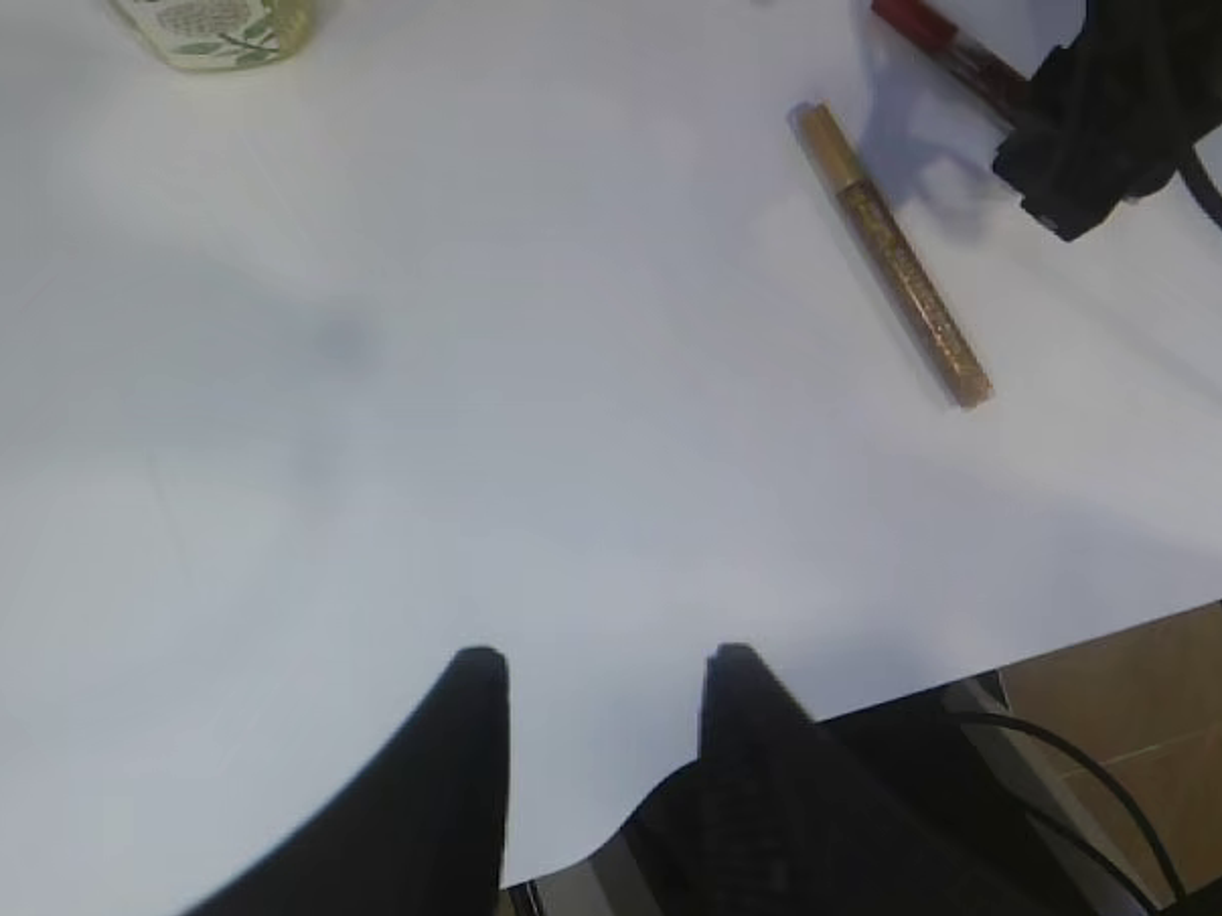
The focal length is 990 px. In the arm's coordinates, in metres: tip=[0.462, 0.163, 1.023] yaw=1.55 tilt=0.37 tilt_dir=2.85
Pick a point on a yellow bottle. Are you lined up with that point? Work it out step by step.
Yellow bottle: at (197, 35)
Going straight down, the gripper lands at: (526, 529)
Offset right in the picture: about -0.109 m
Offset up in the picture: about 0.164 m
Picture right, in the arm's axes = (cos(yaw), sin(yaw)) = (cos(1.55), sin(1.55)) = (0.021, 1.000)
Picture up, in the arm's axes = (-sin(yaw), cos(yaw)) = (-1.000, 0.021)
Move = offset right * picture right + offset up * picture up = -0.109 * (0.021, 1.000) + 0.164 * (-1.000, 0.021) = (-0.166, -0.106) m
Target = tip + move = (0.462, 0.163) + (-0.166, -0.106) = (0.296, 0.057) m
Distance to move = sqrt((-0.166)^2 + (-0.106)^2) = 0.197 m
Lined up (within 0.02 m)? 0.197 >= 0.02, so no
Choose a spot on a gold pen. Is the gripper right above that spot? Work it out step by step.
Gold pen: at (864, 207)
Going straight down, the gripper lands at: (526, 529)
Offset right in the picture: about 0.125 m
Offset up in the picture: about 0.123 m
Picture right, in the arm's axes = (cos(yaw), sin(yaw)) = (cos(1.55), sin(1.55)) = (0.021, 1.000)
Picture up, in the arm's axes = (-sin(yaw), cos(yaw)) = (-1.000, 0.021)
Move = offset right * picture right + offset up * picture up = 0.125 * (0.021, 1.000) + 0.123 * (-1.000, 0.021) = (-0.120, 0.128) m
Target = tip + move = (0.462, 0.163) + (-0.120, 0.128) = (0.342, 0.291) m
Distance to move = sqrt((-0.120)^2 + 0.128^2) = 0.175 m
Lined up (within 0.02 m)? 0.175 >= 0.02, so no
